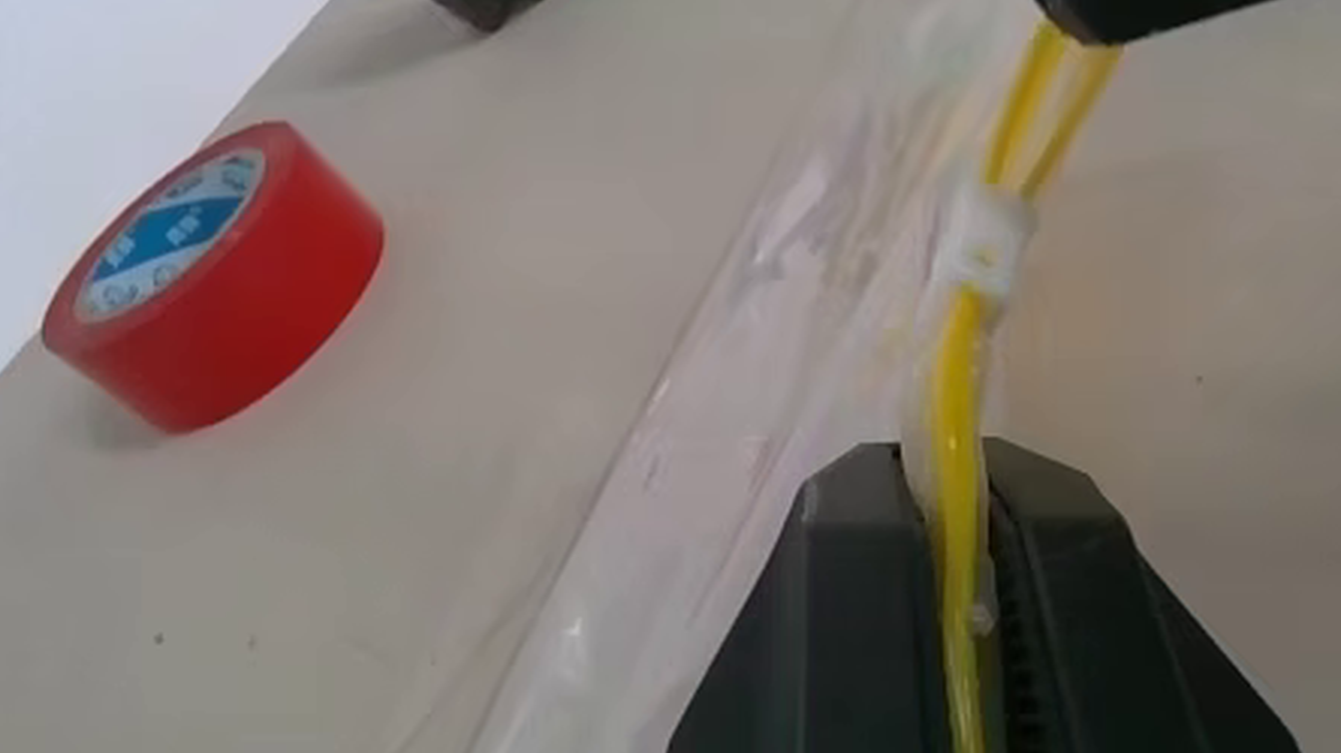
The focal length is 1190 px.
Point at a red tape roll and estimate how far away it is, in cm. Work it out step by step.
Location: (218, 284)
Edges: (108, 392), (332, 169)
Apparent size = √((332 - 108)² + (392 - 169)²) = 316 px
Physical size ≈ 10.0 cm
Distance from the camera = focal length · physical size / apparent size = 1190 · 10.0 / 316 = 37.7 cm
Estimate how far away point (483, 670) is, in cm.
24.8
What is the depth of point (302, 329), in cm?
38.2
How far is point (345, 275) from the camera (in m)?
0.392
